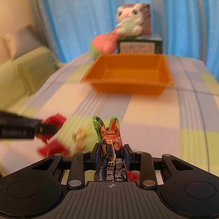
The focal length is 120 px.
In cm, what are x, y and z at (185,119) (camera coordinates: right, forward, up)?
(19.5, 28.0, -2.4)

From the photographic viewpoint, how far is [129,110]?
0.34 metres

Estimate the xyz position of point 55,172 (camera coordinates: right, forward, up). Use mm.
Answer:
(-33, 66, -38)

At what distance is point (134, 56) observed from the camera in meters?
0.46

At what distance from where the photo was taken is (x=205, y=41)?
47.6 cm

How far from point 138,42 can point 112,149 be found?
491 millimetres

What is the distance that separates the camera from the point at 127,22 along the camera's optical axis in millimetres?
456

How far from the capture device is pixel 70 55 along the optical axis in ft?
4.27

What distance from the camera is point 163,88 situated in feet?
1.06

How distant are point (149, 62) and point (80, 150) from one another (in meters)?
0.40

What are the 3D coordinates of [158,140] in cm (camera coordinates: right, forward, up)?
(10.6, 25.1, -6.7)

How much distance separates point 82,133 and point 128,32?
460mm

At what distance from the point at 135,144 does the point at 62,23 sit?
53.65 inches

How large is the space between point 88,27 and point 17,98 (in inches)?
40.07

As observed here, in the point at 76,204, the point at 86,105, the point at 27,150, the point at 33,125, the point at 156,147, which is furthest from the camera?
the point at 86,105

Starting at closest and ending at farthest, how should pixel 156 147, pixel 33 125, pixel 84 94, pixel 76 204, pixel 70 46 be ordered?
pixel 76 204, pixel 33 125, pixel 156 147, pixel 84 94, pixel 70 46

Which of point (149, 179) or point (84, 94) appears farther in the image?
point (84, 94)

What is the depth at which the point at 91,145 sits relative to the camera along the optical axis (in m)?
0.27

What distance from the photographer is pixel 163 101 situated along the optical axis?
13.48 inches

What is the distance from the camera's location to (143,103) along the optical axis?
34.5cm

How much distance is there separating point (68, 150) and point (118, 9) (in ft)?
2.12

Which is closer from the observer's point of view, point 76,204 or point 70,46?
point 76,204

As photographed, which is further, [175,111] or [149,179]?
[175,111]
